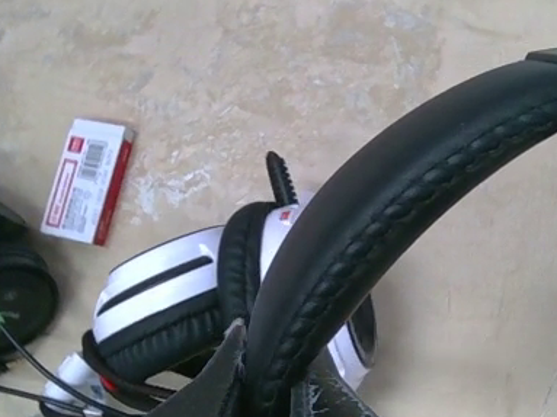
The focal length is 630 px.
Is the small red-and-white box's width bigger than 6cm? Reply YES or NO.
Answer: NO
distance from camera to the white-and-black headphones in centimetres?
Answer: 27cm
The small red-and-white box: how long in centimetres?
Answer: 8cm
